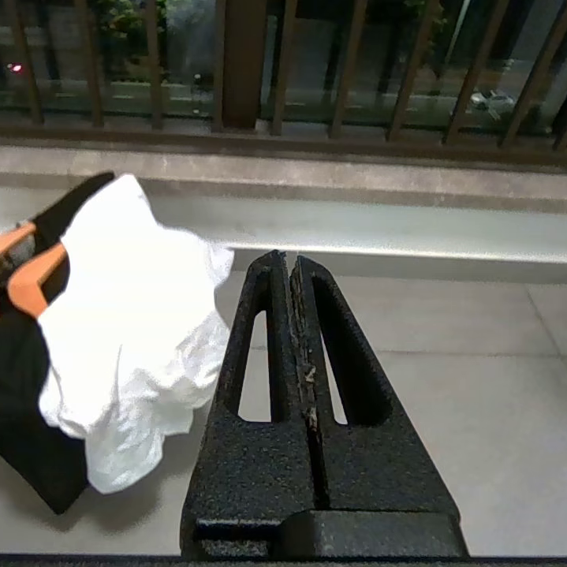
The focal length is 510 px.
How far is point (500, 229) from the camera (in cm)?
118.9
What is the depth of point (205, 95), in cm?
108.7
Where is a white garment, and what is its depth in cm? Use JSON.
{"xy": [136, 331], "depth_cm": 65.3}
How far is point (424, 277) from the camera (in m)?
1.28
